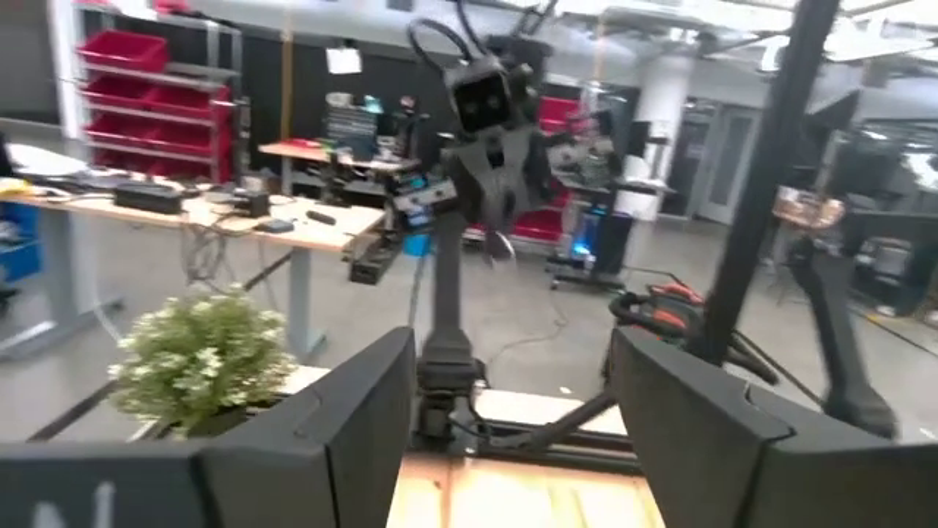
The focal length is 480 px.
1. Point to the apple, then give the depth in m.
Can't see any apple.
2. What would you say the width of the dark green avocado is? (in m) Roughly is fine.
Not in this picture.
3. At which pixel can you see a potted plant, and how far away, in m?
<205, 360>, 0.53 m
